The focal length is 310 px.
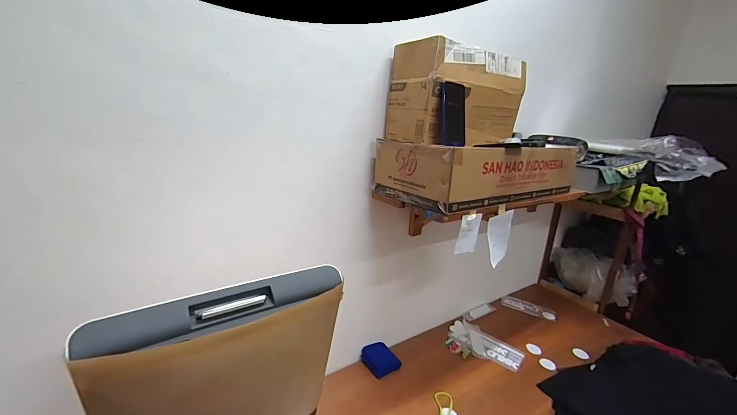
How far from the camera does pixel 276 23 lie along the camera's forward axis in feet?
2.340

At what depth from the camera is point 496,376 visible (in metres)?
1.113

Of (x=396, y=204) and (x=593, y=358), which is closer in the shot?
(x=396, y=204)

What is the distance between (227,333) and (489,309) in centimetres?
135.4

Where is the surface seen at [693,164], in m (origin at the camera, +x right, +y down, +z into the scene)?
(1.066, -0.140, 1.028)

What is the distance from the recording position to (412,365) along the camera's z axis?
1.137 metres

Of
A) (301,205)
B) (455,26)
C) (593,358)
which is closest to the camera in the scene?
(301,205)

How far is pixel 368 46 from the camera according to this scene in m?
0.814

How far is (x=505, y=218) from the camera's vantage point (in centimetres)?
88.1

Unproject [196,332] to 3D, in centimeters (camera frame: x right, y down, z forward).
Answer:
(-27.0, 19.6, 49.2)

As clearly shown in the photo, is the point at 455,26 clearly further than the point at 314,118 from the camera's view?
Yes

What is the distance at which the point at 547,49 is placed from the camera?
1340 millimetres

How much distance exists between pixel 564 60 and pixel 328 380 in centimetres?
155.4

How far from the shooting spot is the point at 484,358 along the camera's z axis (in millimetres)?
1193

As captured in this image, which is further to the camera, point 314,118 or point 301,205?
point 301,205

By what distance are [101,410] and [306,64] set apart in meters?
0.766

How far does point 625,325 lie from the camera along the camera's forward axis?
1.454 m

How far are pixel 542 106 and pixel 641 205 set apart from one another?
663mm

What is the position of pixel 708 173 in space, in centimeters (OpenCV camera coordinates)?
(114.1, -11.5, 105.3)

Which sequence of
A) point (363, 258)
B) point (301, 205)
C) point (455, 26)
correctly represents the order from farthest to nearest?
1. point (455, 26)
2. point (363, 258)
3. point (301, 205)

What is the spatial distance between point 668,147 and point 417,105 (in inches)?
33.87

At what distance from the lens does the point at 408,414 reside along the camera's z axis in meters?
0.962

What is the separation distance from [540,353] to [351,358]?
0.749 meters
